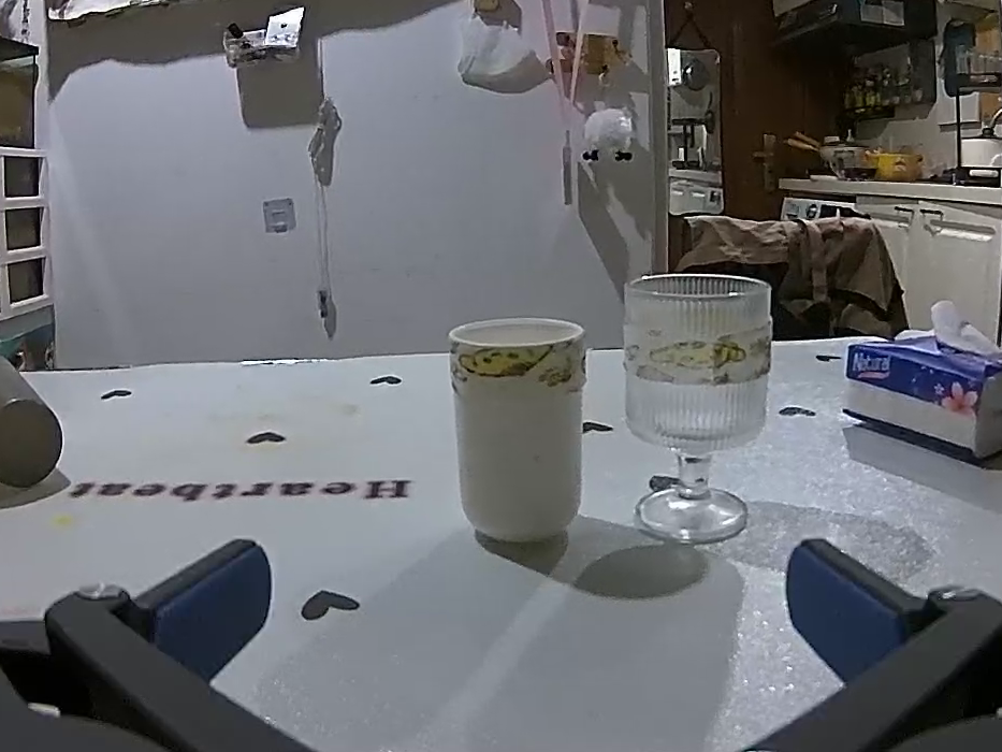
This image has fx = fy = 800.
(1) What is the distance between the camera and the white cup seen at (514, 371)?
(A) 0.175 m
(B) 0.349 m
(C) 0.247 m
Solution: B
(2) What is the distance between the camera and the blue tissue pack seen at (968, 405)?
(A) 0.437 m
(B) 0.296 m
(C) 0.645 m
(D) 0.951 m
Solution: A
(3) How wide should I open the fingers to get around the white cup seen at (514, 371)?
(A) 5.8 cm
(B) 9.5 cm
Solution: A
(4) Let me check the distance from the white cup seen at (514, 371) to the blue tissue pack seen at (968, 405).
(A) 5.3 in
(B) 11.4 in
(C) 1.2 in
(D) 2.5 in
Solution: B
